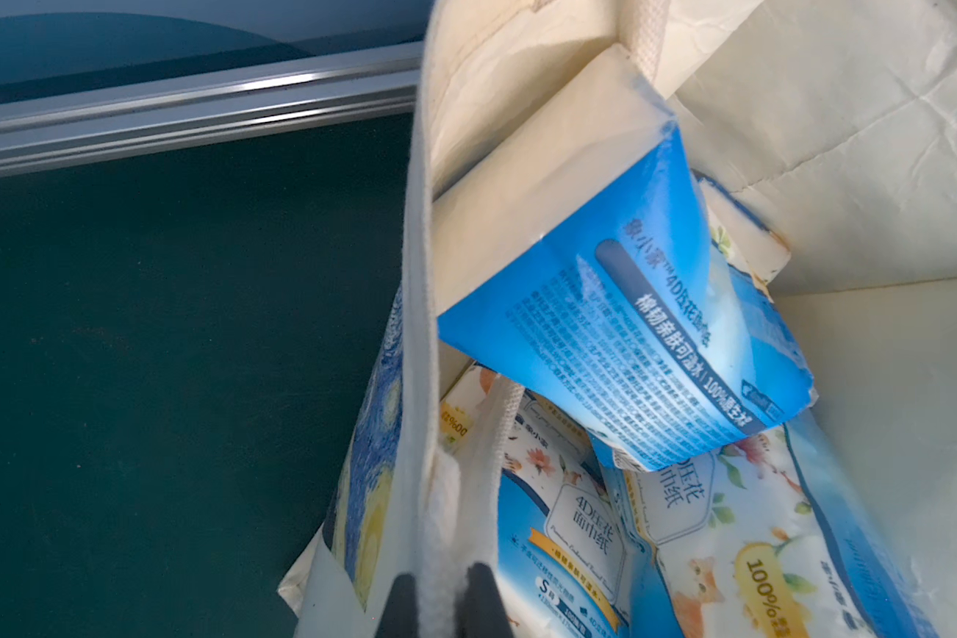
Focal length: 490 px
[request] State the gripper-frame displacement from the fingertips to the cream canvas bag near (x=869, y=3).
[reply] 13 cm right / 9 cm up / 11 cm forward.
